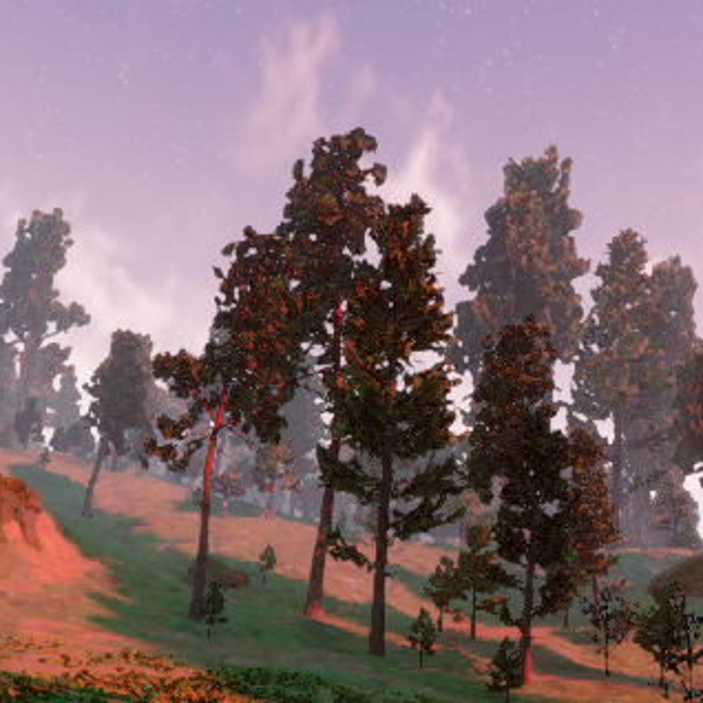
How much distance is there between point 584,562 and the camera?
6473 cm

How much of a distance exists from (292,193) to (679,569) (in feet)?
166

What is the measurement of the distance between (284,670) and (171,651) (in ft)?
21.2

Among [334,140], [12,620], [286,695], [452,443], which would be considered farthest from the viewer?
[334,140]

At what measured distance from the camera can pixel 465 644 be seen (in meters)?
51.9

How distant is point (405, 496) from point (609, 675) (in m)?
16.4

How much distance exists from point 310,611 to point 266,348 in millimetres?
21401

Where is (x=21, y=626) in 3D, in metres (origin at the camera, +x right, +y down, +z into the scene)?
(-18.29, 15.22, 35.28)

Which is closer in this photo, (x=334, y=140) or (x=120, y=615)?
(x=120, y=615)

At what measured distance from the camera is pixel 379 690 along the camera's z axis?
114ft

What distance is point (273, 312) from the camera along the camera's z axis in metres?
54.6

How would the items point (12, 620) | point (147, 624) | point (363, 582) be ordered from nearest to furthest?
1. point (12, 620)
2. point (147, 624)
3. point (363, 582)

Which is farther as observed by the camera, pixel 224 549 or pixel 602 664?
pixel 224 549

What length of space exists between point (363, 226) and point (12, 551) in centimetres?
3919

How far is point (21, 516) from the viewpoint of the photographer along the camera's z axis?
5267 centimetres

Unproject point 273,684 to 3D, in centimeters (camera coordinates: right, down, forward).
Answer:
(-370, 1555, 3115)

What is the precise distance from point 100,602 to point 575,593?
42.2 meters

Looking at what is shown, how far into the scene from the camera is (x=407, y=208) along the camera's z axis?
55507mm

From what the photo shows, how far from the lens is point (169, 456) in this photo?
51789 millimetres

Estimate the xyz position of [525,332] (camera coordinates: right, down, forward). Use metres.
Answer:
(12.10, -0.97, 54.76)

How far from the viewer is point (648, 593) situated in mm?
73027

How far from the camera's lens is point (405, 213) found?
54978 millimetres
